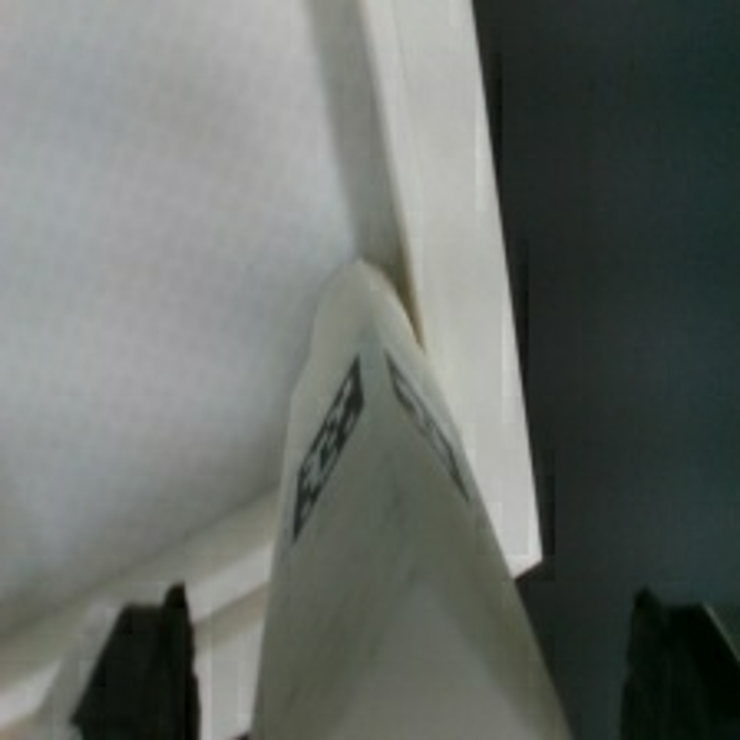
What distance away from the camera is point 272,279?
0.177 m

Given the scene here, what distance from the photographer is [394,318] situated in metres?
0.143

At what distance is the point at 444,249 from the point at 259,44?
6.9cm

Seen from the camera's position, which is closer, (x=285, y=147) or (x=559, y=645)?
(x=285, y=147)

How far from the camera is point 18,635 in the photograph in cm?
18.2

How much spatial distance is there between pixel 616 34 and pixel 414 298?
0.288 feet

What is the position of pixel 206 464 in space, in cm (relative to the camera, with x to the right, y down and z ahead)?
(-6.0, 2.0, 18.4)

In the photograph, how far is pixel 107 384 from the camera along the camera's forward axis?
0.577ft

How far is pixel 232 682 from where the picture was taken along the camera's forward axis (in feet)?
0.548

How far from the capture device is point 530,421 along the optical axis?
0.640ft

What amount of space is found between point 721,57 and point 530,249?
0.076 metres

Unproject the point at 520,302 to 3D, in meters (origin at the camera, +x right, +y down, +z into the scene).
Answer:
(0.052, -0.013, 0.187)

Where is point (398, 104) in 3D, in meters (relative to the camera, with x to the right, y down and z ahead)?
(0.006, -0.041, 0.146)

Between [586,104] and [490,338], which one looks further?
[586,104]

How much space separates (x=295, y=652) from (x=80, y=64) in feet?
0.458

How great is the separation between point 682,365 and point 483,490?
8.9 cm

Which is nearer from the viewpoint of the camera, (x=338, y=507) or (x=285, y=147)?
(x=338, y=507)

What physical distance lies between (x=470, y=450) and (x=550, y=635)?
0.251 ft

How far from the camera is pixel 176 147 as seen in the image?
166 mm

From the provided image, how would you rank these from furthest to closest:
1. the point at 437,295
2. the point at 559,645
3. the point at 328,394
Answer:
the point at 559,645
the point at 437,295
the point at 328,394

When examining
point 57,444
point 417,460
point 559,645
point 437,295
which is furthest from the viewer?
point 559,645

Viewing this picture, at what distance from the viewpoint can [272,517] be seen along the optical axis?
0.579 feet

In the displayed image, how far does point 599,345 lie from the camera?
193 millimetres
